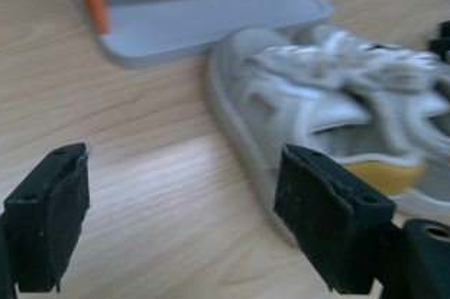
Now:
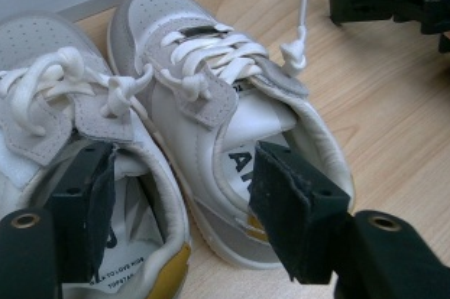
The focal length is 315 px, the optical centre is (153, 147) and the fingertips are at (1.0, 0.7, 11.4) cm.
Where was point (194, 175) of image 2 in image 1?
[398, 126]
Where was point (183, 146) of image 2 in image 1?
[388, 107]
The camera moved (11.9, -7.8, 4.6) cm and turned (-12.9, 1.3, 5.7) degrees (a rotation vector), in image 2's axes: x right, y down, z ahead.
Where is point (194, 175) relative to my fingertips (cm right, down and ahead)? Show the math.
In image 1: (398, 126)
Lens distortion: small
With the camera's turn undone = (398, 126) rotated by (12.9, -1.3, -5.7) degrees = (392, 28)
Parallax in x = 392 - 194 = 198 px
Pixels from centre = 392 - 153 = 239 px
Depth = (focal length * move right - pixels from centre * move ahead) / parallax = (315 * 11.9 - 239 * 4.6) / 198 = (3748.5 - 1099.4) / 198 = 2649.1 / 198 = 13.4 cm
Right of the camera = (x - centre x) * depth / focal length = (194 - 153) * 13.4 / 315 = 1.7 cm
Down from the camera = (y - centre y) * depth / focal length = (175 - 147) * 13.4 / 315 = 1.2 cm
Offset = (right, down, depth) - fingertips = (1.7, 1.2, 13.4) - (1.0, 0.7, 11.4) = (0.7, 0.5, 2.0) cm
Would the fingertips close on that exact spot? no
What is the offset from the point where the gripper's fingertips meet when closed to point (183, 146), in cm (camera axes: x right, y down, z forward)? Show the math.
In image 1: (388, 107)
Lens distortion: small
With the camera's turn undone = (388, 107) rotated by (12.9, -1.3, -5.7) degrees = (383, 8)
Parallax in x = 383 - 183 = 200 px
Pixels from centre = 383 - 153 = 230 px
Depth = (focal length * move right - pixels from centre * move ahead) / parallax = (315 * 11.9 - 230 * 4.6) / 200 = (3748.5 - 1058) / 200 = 2690.5 / 200 = 13.5 cm
Right of the camera = (x - centre x) * depth / focal length = (183 - 153) * 13.5 / 315 = 1.3 cm
Down from the camera = (y - centre y) * depth / focal length = (146 - 147) * 13.5 / 315 = 0.0 cm
Offset = (right, down, depth) - fingertips = (1.3, 0.0, 13.5) - (1.0, 0.7, 11.4) = (0.3, -0.7, 2.1) cm
Would the fingertips close on that exact spot? no
